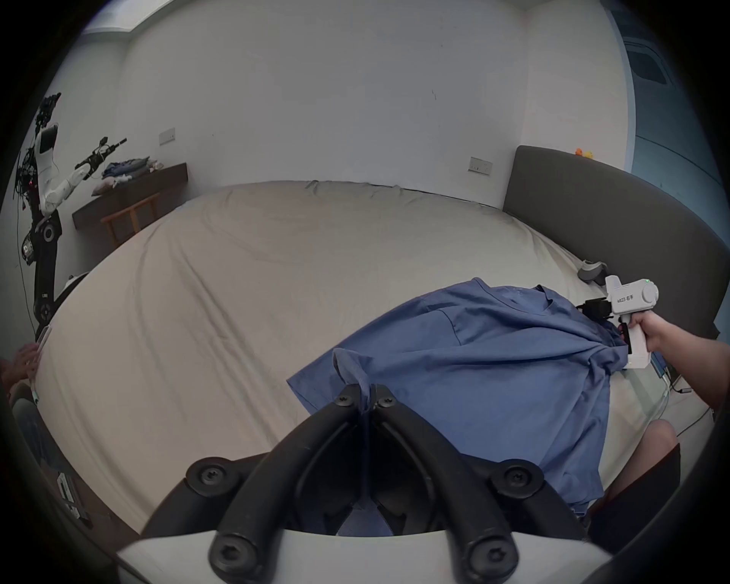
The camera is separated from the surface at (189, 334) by 24.0 centimetres.
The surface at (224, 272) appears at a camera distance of 36.9 centimetres.
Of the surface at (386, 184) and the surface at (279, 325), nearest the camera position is the surface at (279, 325).
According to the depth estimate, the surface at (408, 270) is 43.2 centimetres from the camera.
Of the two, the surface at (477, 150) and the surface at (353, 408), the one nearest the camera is the surface at (353, 408).
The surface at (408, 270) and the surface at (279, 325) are 27.2 centimetres apart.
